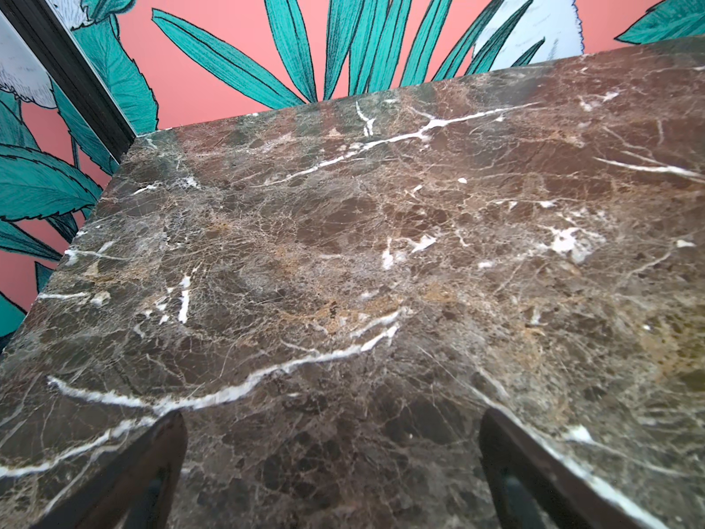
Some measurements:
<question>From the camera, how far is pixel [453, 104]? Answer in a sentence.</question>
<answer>Pixel [453, 104] appears at a camera distance of 31.7 centimetres.</answer>
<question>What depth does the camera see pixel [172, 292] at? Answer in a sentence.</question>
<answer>In camera coordinates, pixel [172, 292] has a depth of 21.1 centimetres.</answer>
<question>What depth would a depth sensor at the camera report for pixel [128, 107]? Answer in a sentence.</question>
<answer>In this image, the depth of pixel [128, 107] is roughly 36.6 centimetres.</answer>
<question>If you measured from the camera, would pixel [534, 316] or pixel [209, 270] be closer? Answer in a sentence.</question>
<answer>When pixel [534, 316] and pixel [209, 270] are compared by distance to the camera, the closer is pixel [534, 316].</answer>
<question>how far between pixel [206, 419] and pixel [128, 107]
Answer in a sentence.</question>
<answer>Going straight from pixel [206, 419] to pixel [128, 107] covers 40.3 centimetres.</answer>
